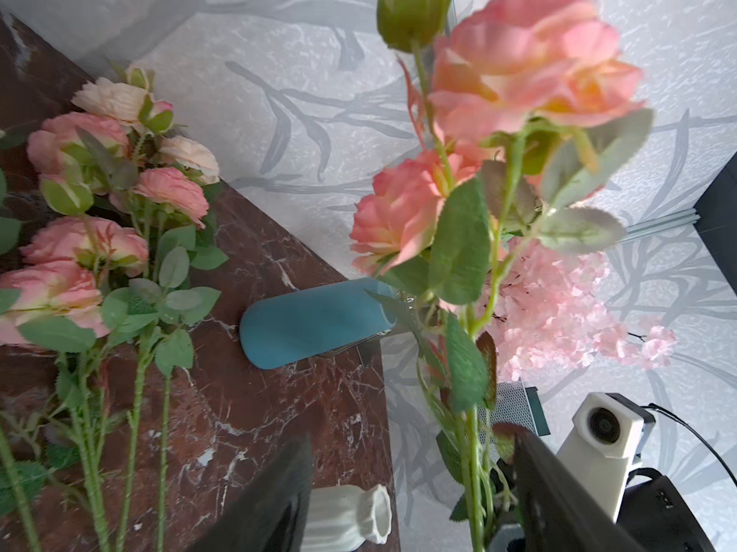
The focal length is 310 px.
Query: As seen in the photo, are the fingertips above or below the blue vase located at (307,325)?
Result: below
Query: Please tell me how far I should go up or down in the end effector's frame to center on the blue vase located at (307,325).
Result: down: 15.9 cm
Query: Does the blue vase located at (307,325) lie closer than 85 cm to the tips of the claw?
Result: yes
